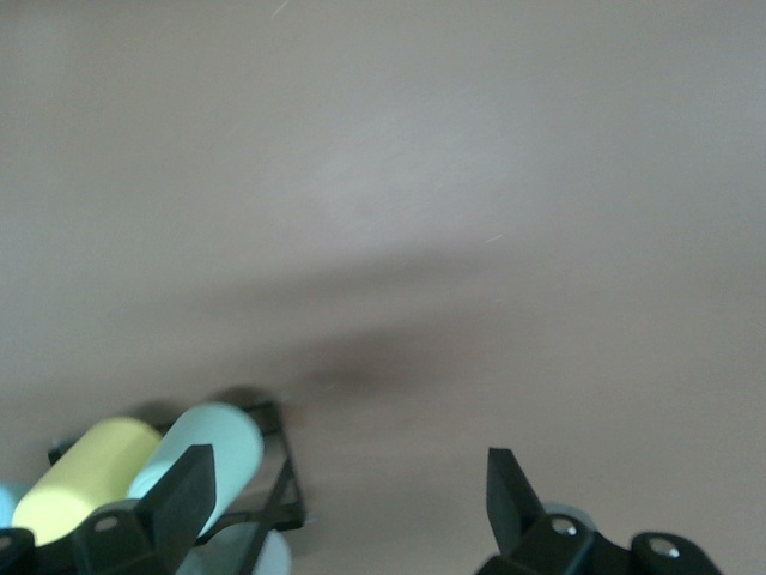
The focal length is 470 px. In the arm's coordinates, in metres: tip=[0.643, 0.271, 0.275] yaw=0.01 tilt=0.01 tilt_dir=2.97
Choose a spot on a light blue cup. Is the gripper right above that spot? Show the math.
Light blue cup: pixel (222, 425)
Going straight down, the gripper lands at: (373, 319)
Error right in the image ≈ -0.113 m
Error up in the image ≈ -0.063 m
Image right, in the arm's axes = (cos(yaw), sin(yaw)) = (cos(0.01), sin(0.01)) = (1.000, 0.010)
Image up, in the arm's axes = (-sin(yaw), cos(yaw)) = (-0.010, 1.000)
Move = error right * image right + error up * image up = -0.113 * (1.000, 0.010) + (-0.063) * (-0.010, 1.000) = (-0.112, -0.064) m
New position = tip + move = (0.643, 0.271) + (-0.112, -0.064) = (0.531, 0.207) m
Distance to move = sqrt((-0.112)^2 + (-0.064)^2) = 0.129 m
Lined up (within 0.02 m)? 0.129 >= 0.02, so no
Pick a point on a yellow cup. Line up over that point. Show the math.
Yellow cup: pixel (93, 473)
Going straight down, the gripper lands at: (373, 319)
Error right in the image ≈ -0.189 m
Error up in the image ≈ -0.081 m
Image right, in the arm's axes = (cos(yaw), sin(yaw)) = (cos(0.01), sin(0.01)) = (1.000, 0.010)
Image up, in the arm's axes = (-sin(yaw), cos(yaw)) = (-0.010, 1.000)
Move = error right * image right + error up * image up = -0.189 * (1.000, 0.010) + (-0.081) * (-0.010, 1.000) = (-0.188, -0.083) m
New position = tip + move = (0.643, 0.271) + (-0.188, -0.083) = (0.455, 0.188) m
Distance to move = sqrt((-0.188)^2 + (-0.083)^2) = 0.206 m
Lined up to begin with (within 0.02 m)? 0.206 >= 0.02, so no
